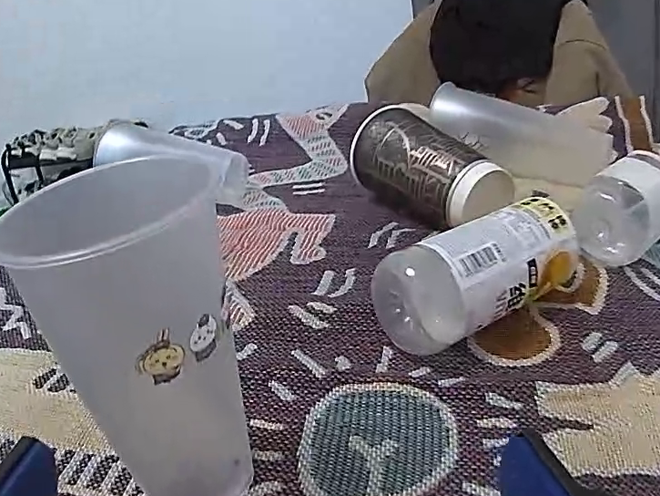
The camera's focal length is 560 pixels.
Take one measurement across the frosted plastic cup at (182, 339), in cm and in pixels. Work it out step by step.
Actual span ≈ 13.8 cm
Endpoints: (76, 174), (250, 443)
Span in the image = √((250 − 76)² + (443 − 174)²) = 320 px
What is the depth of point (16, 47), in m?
2.07
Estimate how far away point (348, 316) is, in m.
0.36
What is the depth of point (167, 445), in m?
0.21
